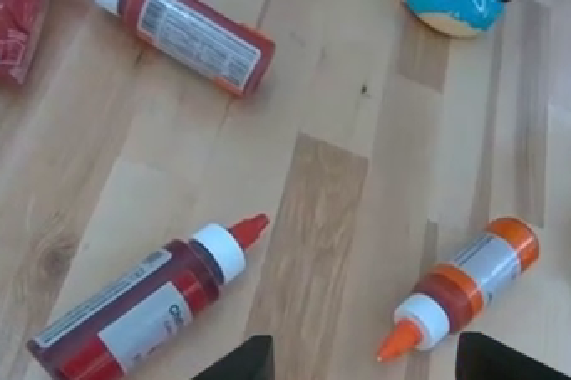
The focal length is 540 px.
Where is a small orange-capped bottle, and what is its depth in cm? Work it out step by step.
Position in the image: (459, 288)
Opposite edges: (432, 269), (475, 316)
Apparent span = √((475 - 432)² + (316 - 269)²) = 64 px
Physical span ≈ 3.4 cm
Distance = focal length × physical span / apparent span = 540 × 3.4 / 64 = 28.7 cm
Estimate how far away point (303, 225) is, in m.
0.303
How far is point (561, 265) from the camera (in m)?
0.362
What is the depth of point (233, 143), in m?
0.305
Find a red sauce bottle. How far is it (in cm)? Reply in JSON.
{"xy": [210, 42], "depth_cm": 28.5}
